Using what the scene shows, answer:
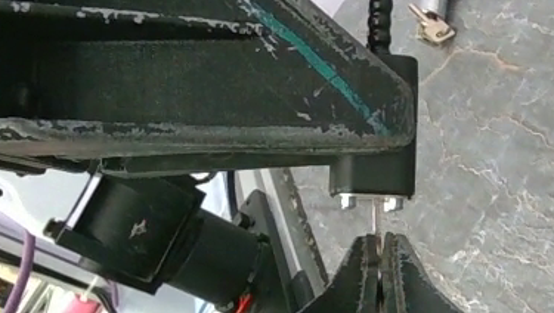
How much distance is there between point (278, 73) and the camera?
130 millimetres

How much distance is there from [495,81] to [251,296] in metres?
0.24

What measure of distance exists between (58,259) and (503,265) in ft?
2.16

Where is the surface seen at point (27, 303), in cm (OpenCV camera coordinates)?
(-45.4, 27.5, 127.1)

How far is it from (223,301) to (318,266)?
90 mm

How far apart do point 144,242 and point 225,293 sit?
80 millimetres

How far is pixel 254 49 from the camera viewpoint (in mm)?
131

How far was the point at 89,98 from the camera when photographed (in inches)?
5.21

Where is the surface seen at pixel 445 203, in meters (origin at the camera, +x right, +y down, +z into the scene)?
(0.097, 0.027, 0.355)

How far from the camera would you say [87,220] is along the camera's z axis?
1.426ft

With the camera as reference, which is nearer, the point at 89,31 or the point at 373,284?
the point at 373,284

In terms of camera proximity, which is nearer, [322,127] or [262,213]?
[322,127]

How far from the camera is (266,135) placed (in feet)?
0.42

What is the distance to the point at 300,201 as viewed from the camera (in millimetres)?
525

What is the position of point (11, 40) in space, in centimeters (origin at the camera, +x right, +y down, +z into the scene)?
(-4.7, -2.1, 12.6)

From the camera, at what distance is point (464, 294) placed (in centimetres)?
30.5

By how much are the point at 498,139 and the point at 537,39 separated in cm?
6.8

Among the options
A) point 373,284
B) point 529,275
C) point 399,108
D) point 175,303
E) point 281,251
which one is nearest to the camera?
point 373,284

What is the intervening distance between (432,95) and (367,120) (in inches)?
12.31

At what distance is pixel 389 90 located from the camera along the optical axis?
5.06 inches

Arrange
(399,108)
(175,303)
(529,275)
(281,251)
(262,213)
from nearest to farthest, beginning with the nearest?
(399,108), (529,275), (281,251), (262,213), (175,303)

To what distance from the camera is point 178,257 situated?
466 millimetres

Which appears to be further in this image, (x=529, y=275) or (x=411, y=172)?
(x=529, y=275)
